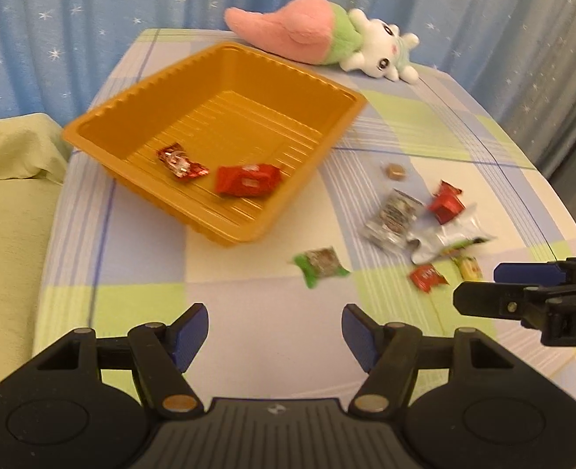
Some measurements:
Q1. From the camera's viewpoint, is the spot at pixel <62, 84> closer in than the spot at pixel <502, 449>?
[a] No
[b] Yes
A1. a

Q2. Tell me how far into the scene the spot at pixel <375, 50> sits, measured from the camera.
[a] 0.52 m
[b] 0.32 m
A2. a

Q3. From where the camera is, is the spot at pixel <109, 66> the more distant one compared to the spot at pixel <231, 271>?
[a] Yes
[b] No
A3. a

Q4. Measure the spot at pixel <231, 271> to the spot at pixel <502, 449>, straight line.
[a] 0.13 m
[b] 0.24 m
[c] 0.43 m
A4. b

Q5. Depth of the spot at pixel <35, 254> from the viewer?
[a] 1.11 m
[b] 0.28 m
[c] 0.56 m
A5. c

Q6. Report the point-to-point distance between the spot at pixel <62, 84> and the spot at pixel <109, 66>.
[a] 0.07 m
[b] 0.14 m
A6. b

